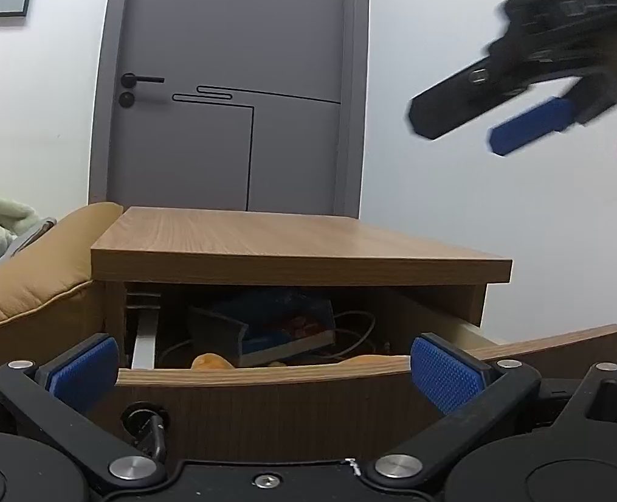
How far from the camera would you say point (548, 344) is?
From where the picture was taken, point (548, 344) is about 10.1 in away.

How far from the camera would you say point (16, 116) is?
From where the picture was taken, point (16, 116) is about 44.6 in away.

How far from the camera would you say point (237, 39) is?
From where the picture was taken, point (237, 39) is about 55.1 in away.

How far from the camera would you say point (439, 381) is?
From where the picture was taken, point (439, 381) is about 5.0 in away.

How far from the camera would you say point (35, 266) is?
From where the picture was taken, point (35, 266) is about 13.0 in away.

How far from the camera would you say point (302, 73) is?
From where the picture was taken, point (302, 73) is about 59.5 in away.

